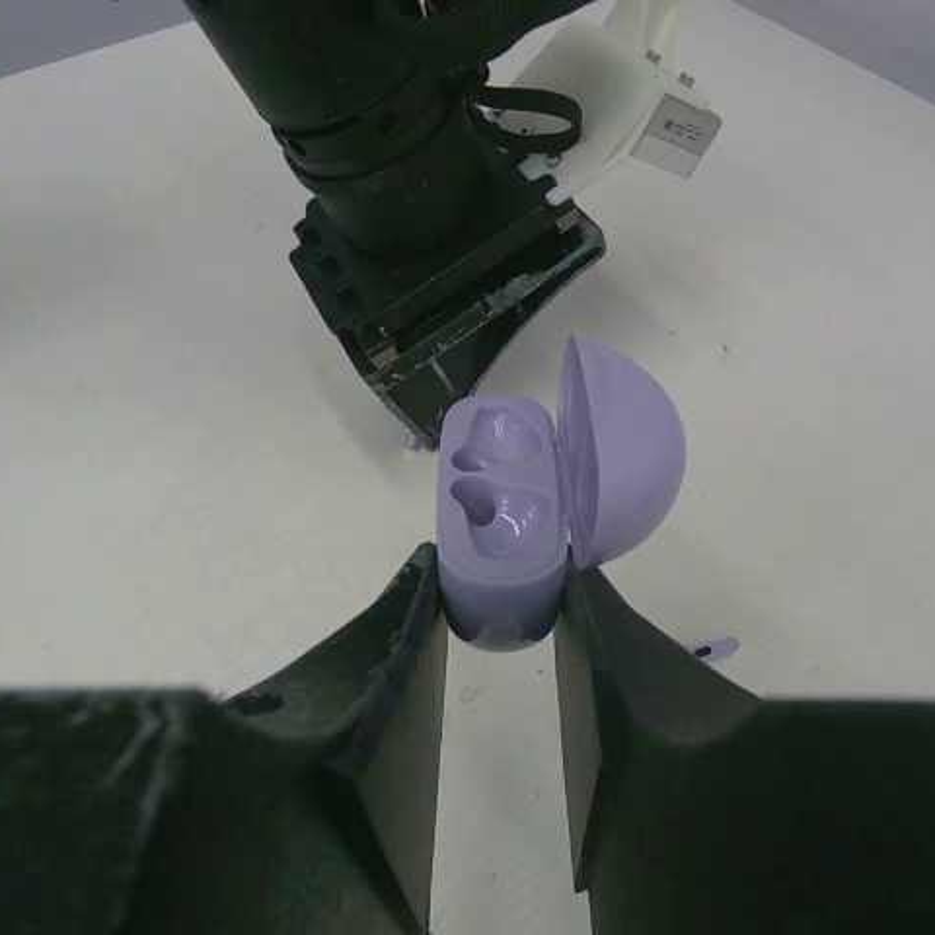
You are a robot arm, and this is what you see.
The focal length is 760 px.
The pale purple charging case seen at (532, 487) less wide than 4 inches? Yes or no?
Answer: Yes
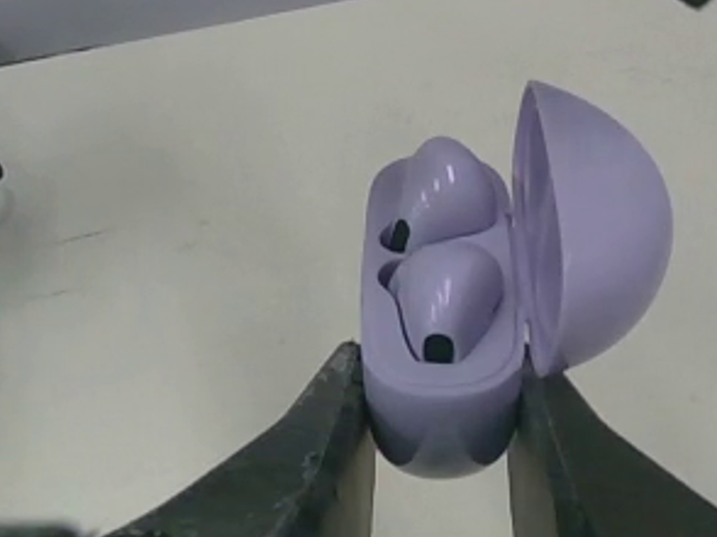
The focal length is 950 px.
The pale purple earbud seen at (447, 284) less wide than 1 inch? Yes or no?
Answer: Yes
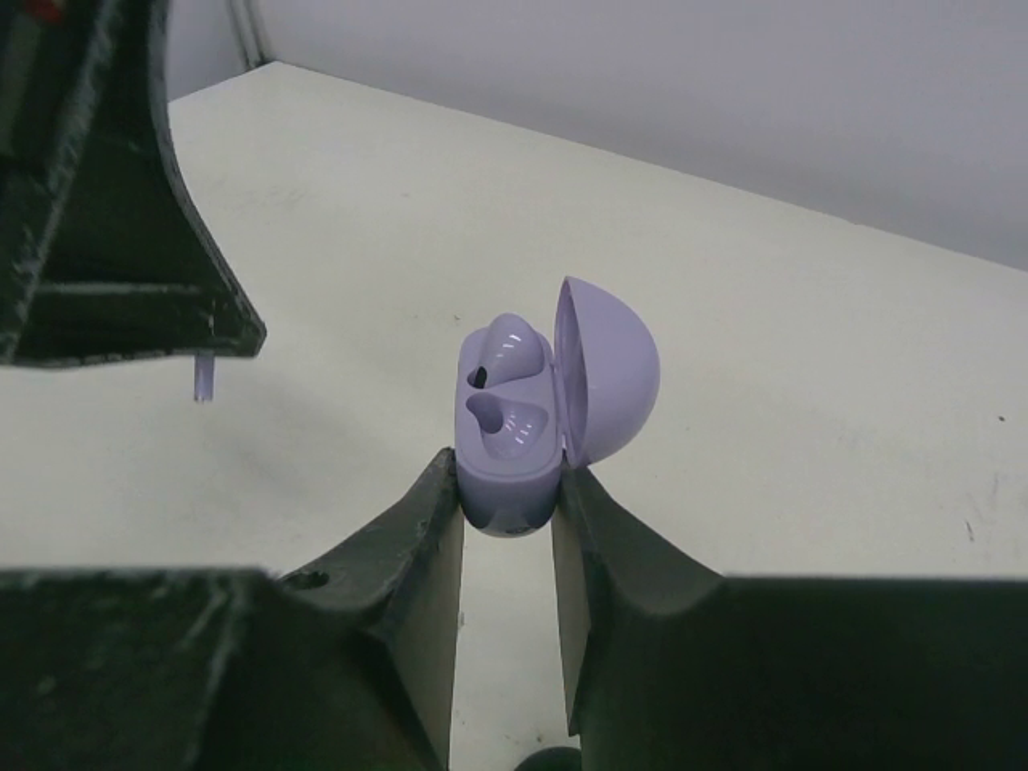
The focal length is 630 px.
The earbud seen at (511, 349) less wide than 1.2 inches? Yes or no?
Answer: Yes
